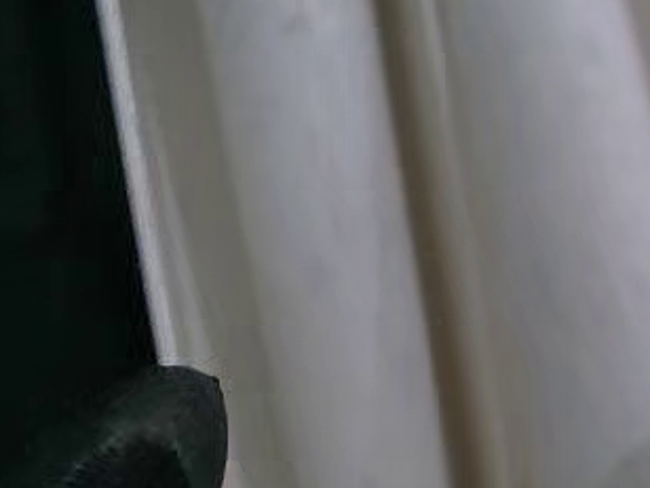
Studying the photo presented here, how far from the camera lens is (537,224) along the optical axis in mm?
104

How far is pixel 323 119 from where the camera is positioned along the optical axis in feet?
0.397

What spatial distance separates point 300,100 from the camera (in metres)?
0.123

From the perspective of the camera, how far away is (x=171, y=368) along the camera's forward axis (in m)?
0.092

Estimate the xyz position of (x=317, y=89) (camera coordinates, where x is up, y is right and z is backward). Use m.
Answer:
(0.022, -0.001, -0.122)

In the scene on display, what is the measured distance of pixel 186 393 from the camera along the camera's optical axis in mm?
84

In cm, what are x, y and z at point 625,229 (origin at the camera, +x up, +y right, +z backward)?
(0.2, 3.8, -10.5)

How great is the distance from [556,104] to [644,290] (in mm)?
26

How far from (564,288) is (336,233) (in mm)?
33

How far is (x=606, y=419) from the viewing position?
107 millimetres

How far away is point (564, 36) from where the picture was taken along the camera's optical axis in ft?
0.358

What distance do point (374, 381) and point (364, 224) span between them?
0.074 feet

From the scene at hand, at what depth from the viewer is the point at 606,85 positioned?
113 mm

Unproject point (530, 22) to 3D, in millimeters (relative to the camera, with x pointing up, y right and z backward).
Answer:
(29, 27, -109)

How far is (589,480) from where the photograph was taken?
110 mm
